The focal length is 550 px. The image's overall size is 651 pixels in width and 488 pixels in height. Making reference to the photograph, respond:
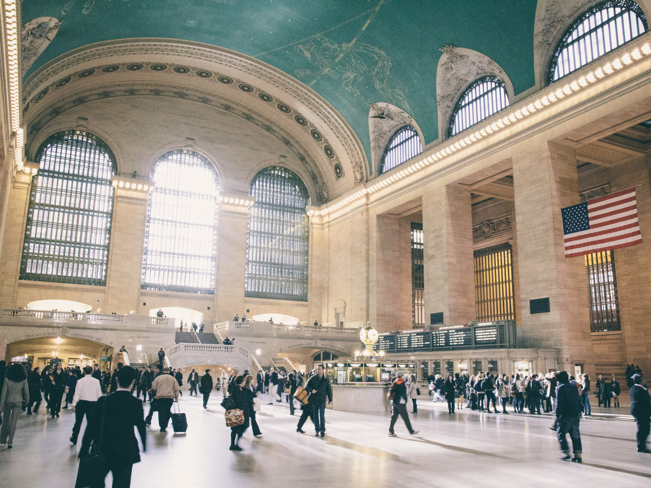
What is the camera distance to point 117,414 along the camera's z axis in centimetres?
434

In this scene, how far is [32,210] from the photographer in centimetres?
3112

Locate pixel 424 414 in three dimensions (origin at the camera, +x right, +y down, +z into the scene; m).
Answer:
(2.71, 4.66, 14.96)

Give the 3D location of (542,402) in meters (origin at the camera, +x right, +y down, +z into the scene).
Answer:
(7.47, 5.46, 18.80)

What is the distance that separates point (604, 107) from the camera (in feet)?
64.0

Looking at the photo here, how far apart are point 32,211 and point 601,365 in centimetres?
3086

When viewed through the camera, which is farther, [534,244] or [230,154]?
[230,154]

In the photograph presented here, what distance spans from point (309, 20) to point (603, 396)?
20230 millimetres

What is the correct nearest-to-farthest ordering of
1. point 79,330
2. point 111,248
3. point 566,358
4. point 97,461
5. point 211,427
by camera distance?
point 97,461 → point 211,427 → point 566,358 → point 79,330 → point 111,248

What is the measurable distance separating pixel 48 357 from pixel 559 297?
27159 mm

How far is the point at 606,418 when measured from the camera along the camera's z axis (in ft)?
47.5

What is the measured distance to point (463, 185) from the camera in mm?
26847

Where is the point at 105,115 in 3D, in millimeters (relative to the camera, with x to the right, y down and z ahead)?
(-13348, -7796, 33118)

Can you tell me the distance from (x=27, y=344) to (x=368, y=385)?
784 inches

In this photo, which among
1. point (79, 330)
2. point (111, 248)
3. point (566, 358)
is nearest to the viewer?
point (566, 358)

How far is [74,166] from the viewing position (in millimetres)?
32527

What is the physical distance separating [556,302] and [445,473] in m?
15.5

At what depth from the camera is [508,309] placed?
3261 cm

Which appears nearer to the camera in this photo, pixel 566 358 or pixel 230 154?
pixel 566 358

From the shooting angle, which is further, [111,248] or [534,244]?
[111,248]

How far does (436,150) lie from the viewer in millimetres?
26678

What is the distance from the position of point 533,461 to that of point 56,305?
32.5 m

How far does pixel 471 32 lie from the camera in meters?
23.5
